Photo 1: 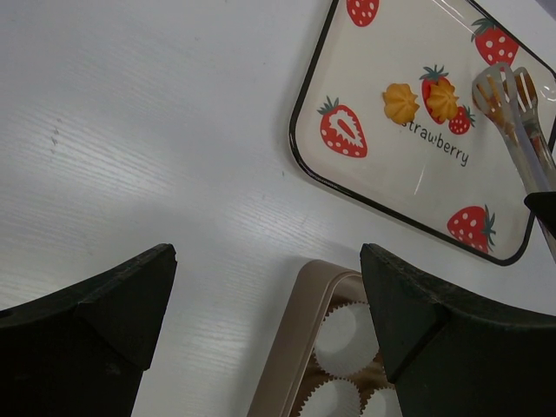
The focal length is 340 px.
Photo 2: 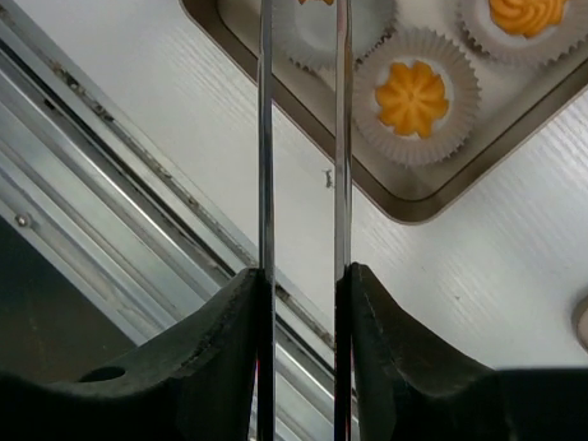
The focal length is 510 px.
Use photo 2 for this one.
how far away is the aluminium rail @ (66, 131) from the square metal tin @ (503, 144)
0.29 meters
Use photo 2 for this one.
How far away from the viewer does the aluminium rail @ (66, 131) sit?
0.36 meters
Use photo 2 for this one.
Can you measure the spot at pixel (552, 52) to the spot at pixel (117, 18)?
0.26 meters
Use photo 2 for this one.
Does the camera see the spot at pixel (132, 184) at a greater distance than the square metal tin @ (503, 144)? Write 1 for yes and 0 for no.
1
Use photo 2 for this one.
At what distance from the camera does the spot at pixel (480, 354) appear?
0.34 meters
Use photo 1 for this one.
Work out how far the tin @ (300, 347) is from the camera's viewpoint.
0.28 meters
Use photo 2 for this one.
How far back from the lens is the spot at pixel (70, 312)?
0.40 meters
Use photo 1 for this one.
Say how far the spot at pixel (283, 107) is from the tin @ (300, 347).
0.21 meters
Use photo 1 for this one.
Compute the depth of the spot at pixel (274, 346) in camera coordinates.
0.31 meters
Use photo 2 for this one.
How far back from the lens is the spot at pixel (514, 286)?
0.32 meters
